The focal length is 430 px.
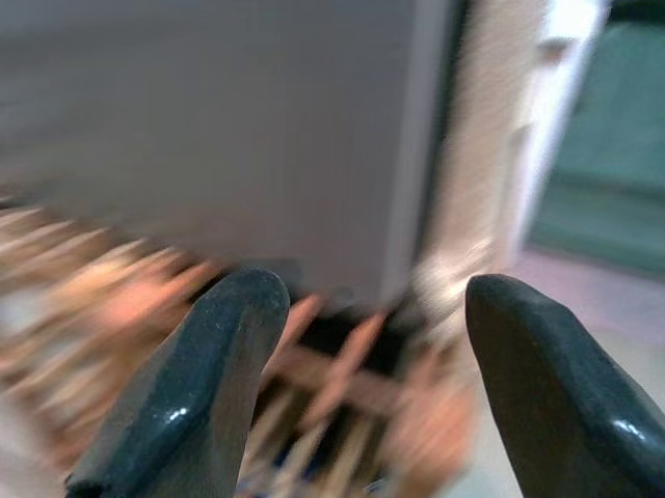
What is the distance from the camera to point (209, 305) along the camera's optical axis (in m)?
0.073

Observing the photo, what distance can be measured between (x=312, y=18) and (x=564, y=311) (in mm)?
164

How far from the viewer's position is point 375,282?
0.256m

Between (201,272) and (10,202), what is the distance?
0.216 meters

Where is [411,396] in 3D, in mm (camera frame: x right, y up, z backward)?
(47, -92, -264)

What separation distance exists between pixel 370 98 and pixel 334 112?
0.067 ft

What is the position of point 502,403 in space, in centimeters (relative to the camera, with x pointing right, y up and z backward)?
(3.2, -3.0, -8.2)

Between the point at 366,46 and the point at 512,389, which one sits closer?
the point at 512,389

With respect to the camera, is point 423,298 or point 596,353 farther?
point 423,298

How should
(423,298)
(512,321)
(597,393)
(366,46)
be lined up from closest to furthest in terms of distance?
(597,393), (512,321), (366,46), (423,298)

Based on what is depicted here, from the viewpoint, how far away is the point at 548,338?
2.66 inches

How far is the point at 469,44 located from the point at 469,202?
0.080 metres

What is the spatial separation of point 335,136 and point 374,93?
0.030m

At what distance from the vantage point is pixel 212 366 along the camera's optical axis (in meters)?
0.061

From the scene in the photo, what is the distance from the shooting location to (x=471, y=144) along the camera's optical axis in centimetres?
19.6

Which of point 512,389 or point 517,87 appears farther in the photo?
point 517,87

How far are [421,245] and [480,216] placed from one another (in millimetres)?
42

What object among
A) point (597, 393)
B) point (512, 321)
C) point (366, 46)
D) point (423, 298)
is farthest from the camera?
point (423, 298)

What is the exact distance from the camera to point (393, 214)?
0.223 metres

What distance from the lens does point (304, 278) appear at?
280 mm

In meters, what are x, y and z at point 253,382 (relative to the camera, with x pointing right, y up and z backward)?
(-0.016, -0.025, -0.080)

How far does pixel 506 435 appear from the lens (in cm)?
8.0

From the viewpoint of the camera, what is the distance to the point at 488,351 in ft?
0.295
